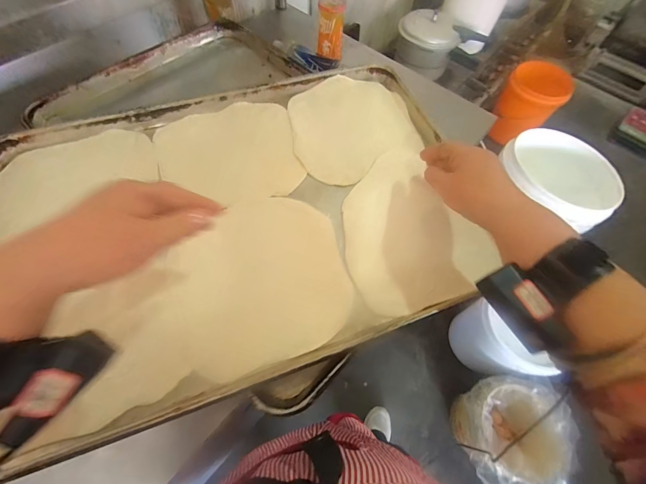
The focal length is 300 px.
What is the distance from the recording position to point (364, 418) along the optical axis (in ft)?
3.787

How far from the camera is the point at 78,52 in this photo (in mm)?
705

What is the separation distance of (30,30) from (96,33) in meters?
0.357

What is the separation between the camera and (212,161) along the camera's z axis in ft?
1.335

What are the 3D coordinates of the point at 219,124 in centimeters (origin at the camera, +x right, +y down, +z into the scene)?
(-15.2, -17.2, 44.1)

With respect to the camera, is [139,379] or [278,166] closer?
[139,379]

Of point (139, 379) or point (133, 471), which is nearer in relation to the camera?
point (139, 379)

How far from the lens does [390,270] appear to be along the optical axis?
0.353 meters

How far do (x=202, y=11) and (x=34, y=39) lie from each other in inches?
22.20

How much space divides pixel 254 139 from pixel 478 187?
11.93 inches

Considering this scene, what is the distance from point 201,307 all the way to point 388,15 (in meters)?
1.783

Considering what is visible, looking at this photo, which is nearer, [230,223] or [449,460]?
[230,223]

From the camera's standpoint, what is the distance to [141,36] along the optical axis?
31.37 inches

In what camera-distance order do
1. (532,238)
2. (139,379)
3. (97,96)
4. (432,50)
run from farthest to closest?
(432,50) → (97,96) → (139,379) → (532,238)

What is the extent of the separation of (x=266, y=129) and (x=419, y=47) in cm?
130.3

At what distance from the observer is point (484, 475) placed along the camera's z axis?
919mm

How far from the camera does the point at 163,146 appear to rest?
42.0cm

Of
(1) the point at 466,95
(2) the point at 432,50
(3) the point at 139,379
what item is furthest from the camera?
(1) the point at 466,95

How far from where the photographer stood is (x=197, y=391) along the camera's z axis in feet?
0.966

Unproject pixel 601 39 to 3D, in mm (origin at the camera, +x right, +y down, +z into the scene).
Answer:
(1818, -1322, 1970)

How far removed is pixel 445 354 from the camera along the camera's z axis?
4.197ft

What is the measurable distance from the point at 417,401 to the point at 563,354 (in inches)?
43.04

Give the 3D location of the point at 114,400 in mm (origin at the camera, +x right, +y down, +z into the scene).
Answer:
(-197, 150, 286)
